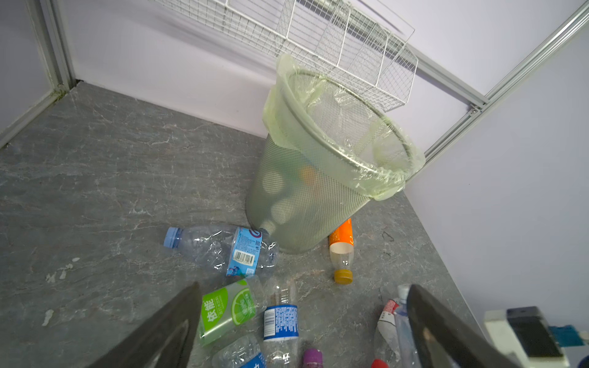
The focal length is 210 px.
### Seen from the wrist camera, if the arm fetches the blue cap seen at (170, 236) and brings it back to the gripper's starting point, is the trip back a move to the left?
no

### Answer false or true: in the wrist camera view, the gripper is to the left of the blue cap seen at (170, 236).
false

